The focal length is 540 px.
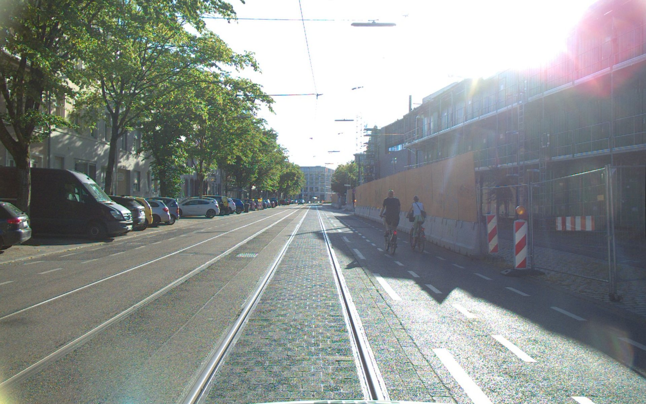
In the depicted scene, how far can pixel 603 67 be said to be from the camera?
73.0ft

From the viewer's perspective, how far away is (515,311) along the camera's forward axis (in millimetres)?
7722

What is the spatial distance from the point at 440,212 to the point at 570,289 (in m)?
10.9

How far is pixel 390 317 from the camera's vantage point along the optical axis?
279 inches

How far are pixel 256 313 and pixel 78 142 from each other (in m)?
29.9

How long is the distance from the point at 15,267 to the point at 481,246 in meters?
12.1

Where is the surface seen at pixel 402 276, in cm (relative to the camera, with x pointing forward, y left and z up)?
(1112, -153, -151)

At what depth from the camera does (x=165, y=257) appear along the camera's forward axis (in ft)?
45.2

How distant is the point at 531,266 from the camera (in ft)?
39.2

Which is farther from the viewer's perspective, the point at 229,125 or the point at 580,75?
the point at 229,125

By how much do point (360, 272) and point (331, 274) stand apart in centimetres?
74

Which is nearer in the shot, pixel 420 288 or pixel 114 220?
pixel 420 288

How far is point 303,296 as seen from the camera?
8523 mm

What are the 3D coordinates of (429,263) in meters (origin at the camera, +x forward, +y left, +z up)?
(13.68, -2.56, -1.56)

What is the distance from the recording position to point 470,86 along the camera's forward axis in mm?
36569

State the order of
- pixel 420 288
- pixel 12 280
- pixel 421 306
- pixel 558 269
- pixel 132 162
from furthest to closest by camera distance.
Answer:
pixel 132 162, pixel 558 269, pixel 12 280, pixel 420 288, pixel 421 306

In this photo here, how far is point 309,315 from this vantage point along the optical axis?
23.4 feet

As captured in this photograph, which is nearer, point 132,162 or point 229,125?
point 132,162

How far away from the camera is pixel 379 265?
12985mm

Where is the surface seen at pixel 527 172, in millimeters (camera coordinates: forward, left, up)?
(28648, -10520, 1297)

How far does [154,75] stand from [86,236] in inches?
445

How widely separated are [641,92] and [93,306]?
1997 centimetres

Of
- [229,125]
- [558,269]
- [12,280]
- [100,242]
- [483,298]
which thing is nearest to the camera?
[483,298]
